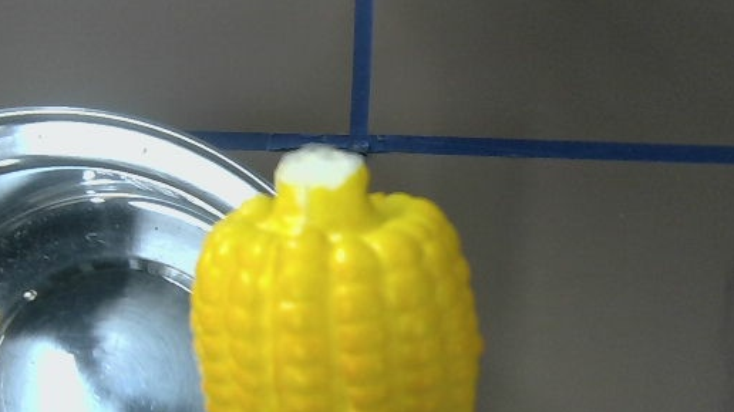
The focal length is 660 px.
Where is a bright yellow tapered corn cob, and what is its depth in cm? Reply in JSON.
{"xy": [336, 334], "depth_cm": 10.2}
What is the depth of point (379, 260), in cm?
10.2
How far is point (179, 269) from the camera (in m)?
0.328
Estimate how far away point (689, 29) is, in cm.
36.5
